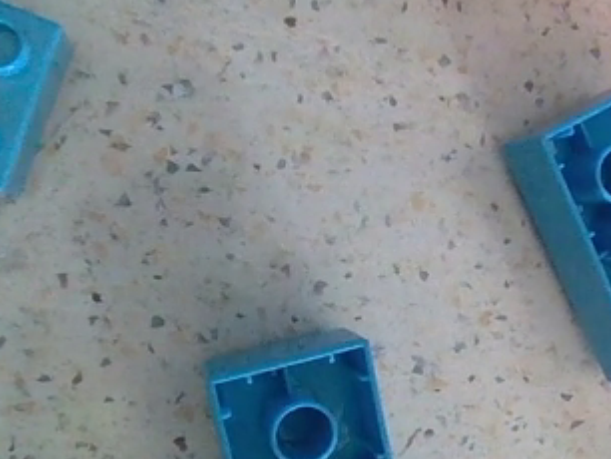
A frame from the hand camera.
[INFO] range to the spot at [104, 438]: 16.4cm
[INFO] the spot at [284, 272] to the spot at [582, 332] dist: 7.5cm
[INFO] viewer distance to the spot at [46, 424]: 16.2cm
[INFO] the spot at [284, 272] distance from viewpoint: 17.1cm
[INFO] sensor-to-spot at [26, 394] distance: 16.2cm
